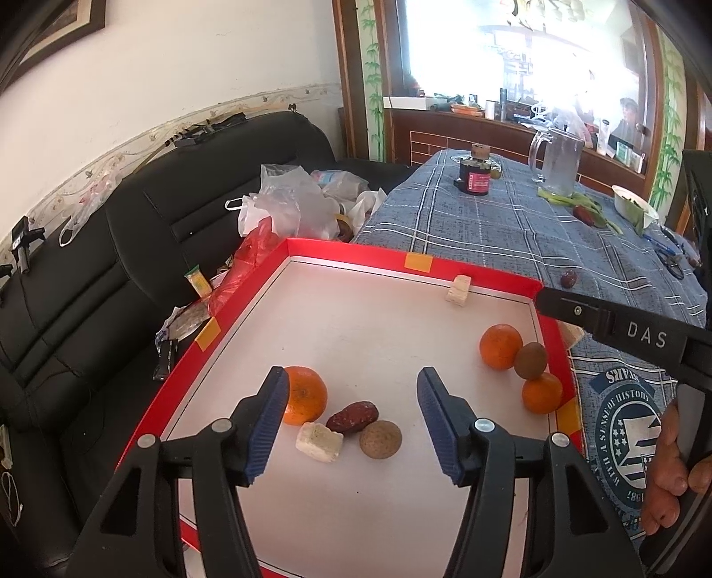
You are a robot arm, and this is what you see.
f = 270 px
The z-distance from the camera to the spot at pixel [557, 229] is 13 in.
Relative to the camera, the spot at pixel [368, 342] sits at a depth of 8 in.
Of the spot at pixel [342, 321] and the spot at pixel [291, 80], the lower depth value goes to the spot at pixel [342, 321].
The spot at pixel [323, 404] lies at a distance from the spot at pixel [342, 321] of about 3 in.
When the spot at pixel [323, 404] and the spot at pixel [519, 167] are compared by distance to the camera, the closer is the spot at pixel [323, 404].
